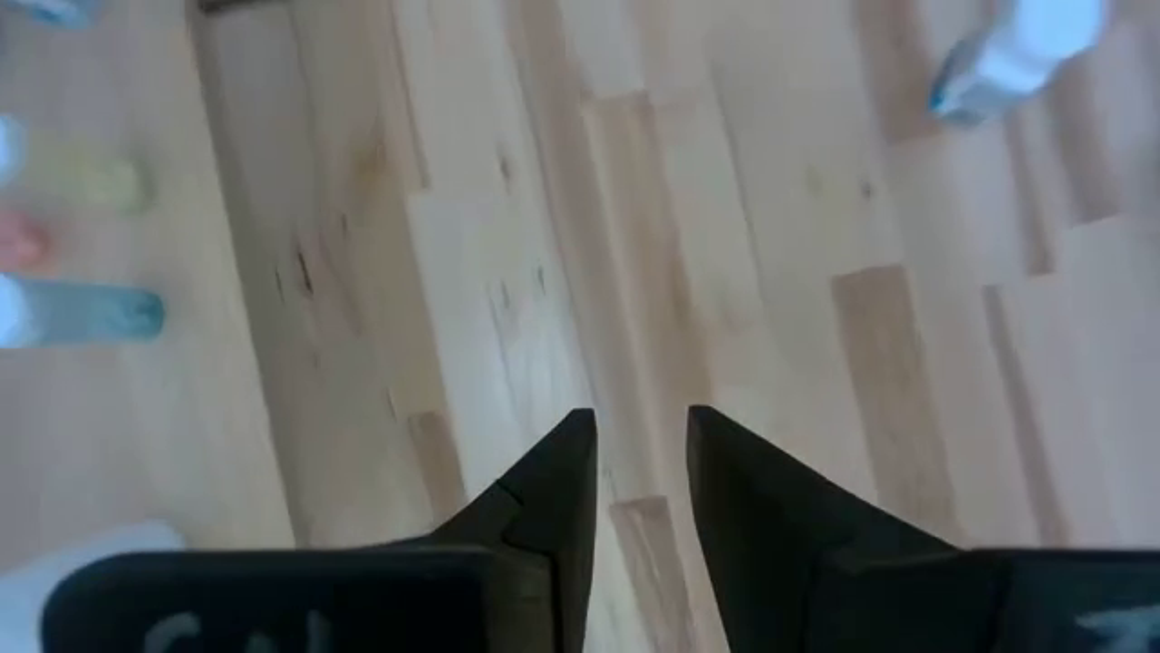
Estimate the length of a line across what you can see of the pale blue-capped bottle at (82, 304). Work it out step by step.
Real size ≈ 2.2 cm
Opposite edges: (82, 283), (82, 341)
Size in pixels = 341 - 283 = 58 px
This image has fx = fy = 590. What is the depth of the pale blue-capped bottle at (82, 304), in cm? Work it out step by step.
Distance = focal length * real size / size in pixels = 590 * 2.2 / 58 = 22.4 cm
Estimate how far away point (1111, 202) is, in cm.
35.8
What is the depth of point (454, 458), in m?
0.398
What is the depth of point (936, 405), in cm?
36.9
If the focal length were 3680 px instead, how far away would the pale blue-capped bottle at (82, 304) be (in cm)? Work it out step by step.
Distance = focal length * real size / size in pixels = 3680 * 2.2 / 58 = 139.6 cm
